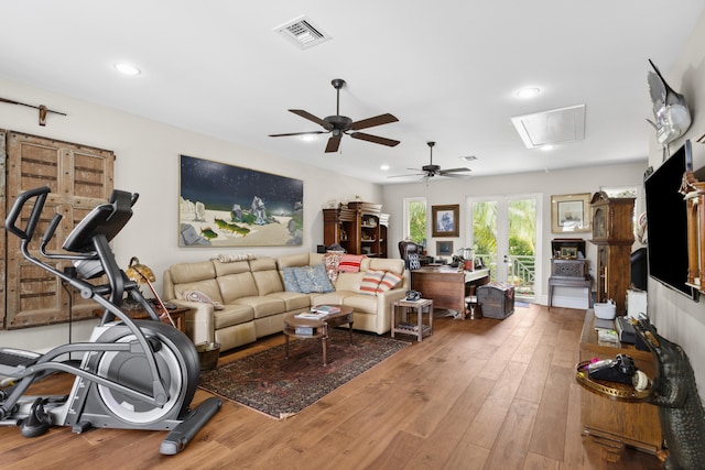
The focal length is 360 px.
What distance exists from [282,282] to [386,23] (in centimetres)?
389

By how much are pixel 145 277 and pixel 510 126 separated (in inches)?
165

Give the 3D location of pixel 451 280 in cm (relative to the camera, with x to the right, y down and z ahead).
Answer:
(154, 70, 569)

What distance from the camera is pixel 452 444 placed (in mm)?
2193

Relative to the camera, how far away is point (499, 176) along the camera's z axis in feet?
24.4

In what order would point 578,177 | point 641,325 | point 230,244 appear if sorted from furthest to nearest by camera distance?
point 578,177
point 230,244
point 641,325

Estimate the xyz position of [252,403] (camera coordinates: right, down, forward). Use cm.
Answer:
(-74, 126, 272)

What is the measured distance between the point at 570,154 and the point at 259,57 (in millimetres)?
4973

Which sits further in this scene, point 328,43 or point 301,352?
point 301,352

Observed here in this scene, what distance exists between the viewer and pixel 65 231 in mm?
3471

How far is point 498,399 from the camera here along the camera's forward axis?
2.81 meters

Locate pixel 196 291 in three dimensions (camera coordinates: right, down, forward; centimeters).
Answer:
(-175, 63, 410)

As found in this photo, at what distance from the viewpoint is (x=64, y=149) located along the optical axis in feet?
11.3

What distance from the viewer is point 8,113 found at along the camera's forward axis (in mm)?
3145

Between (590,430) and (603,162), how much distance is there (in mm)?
5433

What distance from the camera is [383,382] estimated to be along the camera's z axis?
10.3 ft

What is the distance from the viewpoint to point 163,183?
14.1ft

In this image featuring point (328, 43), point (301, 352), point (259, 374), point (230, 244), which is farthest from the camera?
point (230, 244)

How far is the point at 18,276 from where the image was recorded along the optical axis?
3.18 metres

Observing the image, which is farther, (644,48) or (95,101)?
(95,101)

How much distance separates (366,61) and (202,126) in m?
2.52

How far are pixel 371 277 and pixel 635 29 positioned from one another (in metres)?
3.70

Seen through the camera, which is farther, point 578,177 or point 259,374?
point 578,177
